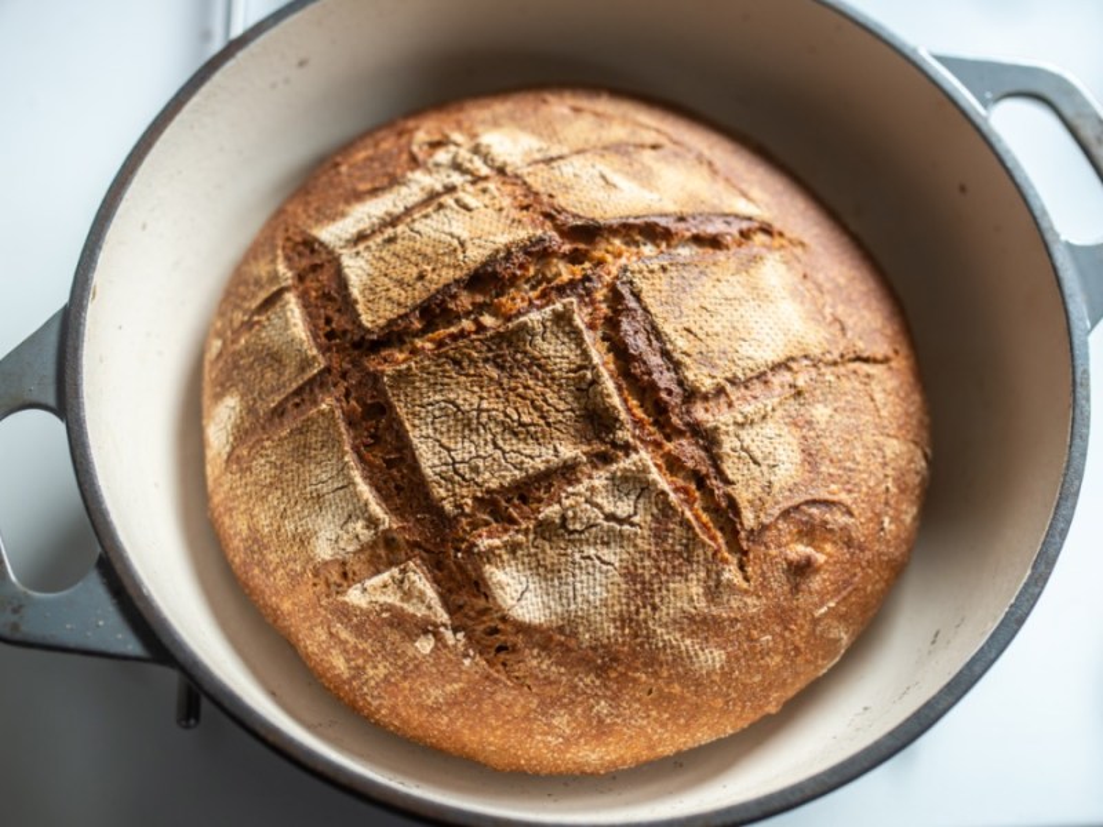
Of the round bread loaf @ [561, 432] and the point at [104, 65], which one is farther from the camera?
the point at [104, 65]
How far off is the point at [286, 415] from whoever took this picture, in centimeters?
45.1 cm
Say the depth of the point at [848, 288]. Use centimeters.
48.1 cm
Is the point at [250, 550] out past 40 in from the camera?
no
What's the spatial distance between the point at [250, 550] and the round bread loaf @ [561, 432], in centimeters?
10.1 cm
